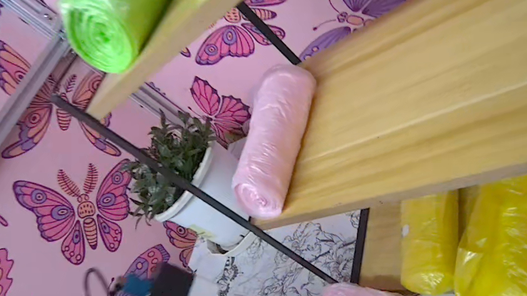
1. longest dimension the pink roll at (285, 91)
My estimate is 5.5 inches.
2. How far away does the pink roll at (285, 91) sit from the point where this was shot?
The camera is 15.5 inches from the pink roll at (285, 91).
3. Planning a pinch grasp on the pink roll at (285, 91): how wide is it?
About 1.9 inches across.
